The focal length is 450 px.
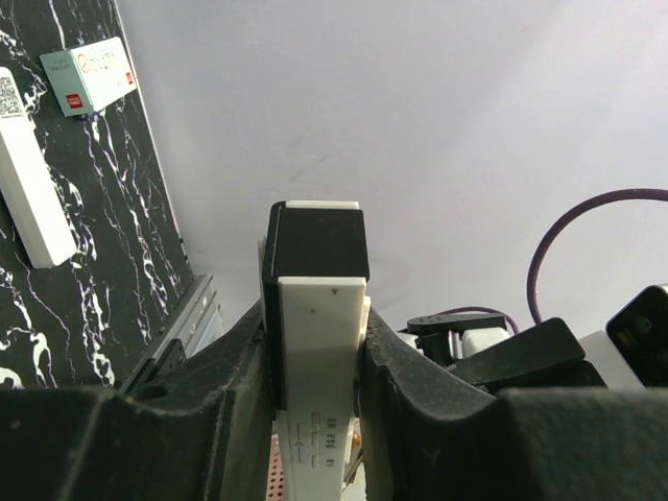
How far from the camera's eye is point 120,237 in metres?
0.498

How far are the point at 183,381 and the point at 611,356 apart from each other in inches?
9.11

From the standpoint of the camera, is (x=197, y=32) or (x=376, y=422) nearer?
(x=376, y=422)

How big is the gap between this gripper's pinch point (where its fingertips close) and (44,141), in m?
0.363

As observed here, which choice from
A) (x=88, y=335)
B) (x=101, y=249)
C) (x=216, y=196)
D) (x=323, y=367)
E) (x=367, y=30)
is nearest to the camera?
(x=323, y=367)

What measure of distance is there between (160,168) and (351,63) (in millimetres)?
327

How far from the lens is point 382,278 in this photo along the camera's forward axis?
0.776 m

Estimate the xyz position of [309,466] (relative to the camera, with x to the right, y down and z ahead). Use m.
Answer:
(-0.008, 0.070, 0.145)

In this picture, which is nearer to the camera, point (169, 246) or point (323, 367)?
point (323, 367)

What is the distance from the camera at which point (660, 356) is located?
0.217 meters

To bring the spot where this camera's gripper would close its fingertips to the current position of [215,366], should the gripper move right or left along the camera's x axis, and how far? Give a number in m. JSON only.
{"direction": "left", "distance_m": 0.017}

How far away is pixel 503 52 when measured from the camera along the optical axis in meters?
0.630

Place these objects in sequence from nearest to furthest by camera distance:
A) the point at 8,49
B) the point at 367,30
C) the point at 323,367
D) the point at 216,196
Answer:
the point at 323,367
the point at 8,49
the point at 367,30
the point at 216,196

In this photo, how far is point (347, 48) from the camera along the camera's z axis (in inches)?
25.04

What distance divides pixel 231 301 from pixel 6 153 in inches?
20.28

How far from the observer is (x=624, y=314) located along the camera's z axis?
232 mm

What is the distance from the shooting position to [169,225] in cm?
64.1

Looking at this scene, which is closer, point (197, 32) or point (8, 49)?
point (8, 49)

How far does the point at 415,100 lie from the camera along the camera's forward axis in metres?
0.659

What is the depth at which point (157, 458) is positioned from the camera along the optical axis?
0.045 metres

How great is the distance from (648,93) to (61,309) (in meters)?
0.779

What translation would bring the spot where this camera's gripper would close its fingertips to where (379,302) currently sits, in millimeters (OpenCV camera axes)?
(85, 72, 645)

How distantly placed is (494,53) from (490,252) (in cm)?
30.4

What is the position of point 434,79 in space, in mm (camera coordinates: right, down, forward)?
(143, -243, 648)

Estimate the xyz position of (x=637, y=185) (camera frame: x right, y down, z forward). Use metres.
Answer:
(0.466, -0.100, 0.698)

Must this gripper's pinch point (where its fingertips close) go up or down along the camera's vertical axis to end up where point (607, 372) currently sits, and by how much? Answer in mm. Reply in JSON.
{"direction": "down", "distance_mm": 42}
